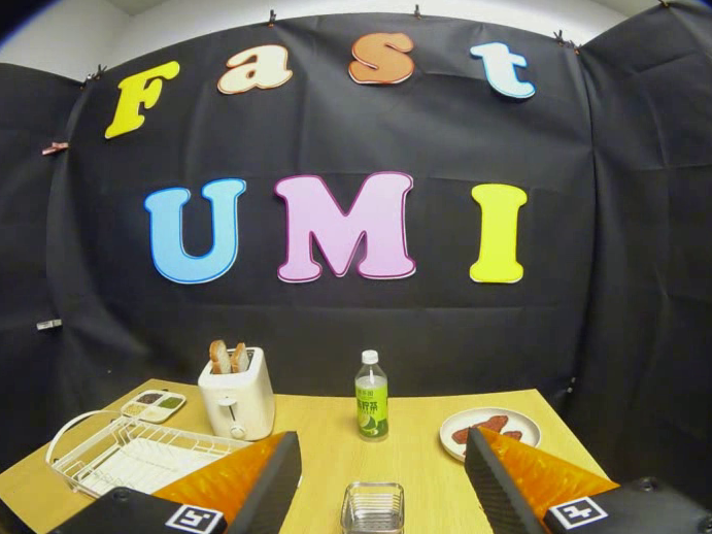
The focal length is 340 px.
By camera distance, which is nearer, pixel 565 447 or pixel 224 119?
pixel 565 447

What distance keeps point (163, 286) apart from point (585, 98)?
148.6 centimetres

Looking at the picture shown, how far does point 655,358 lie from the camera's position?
0.577 meters

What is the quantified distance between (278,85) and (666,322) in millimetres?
1282

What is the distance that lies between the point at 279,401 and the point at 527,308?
718 mm

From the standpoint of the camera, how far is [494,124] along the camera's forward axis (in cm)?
81.8

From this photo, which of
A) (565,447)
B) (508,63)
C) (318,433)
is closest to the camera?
(565,447)

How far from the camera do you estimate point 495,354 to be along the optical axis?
83.6 cm

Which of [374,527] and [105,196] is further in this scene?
[105,196]

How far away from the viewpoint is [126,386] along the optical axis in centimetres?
89.8

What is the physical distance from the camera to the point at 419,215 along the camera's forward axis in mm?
826

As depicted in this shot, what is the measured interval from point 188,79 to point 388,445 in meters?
1.292

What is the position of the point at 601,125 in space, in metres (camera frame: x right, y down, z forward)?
(0.751, -0.550, 0.768)

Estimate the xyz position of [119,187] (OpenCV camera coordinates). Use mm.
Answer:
(-759, -314, 855)

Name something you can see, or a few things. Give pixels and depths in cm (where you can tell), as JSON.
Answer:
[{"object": "bottle", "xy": [371, 395], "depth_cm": 55.0}, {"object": "small tray", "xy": [155, 403], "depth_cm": 67.7}, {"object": "white toaster", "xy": [237, 395], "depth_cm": 54.7}, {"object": "small clear basket", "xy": [373, 519]}, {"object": "white wire dish rack", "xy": [129, 452]}]

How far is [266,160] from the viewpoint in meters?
0.831

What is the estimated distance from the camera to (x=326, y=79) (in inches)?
32.40

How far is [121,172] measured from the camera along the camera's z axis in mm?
854
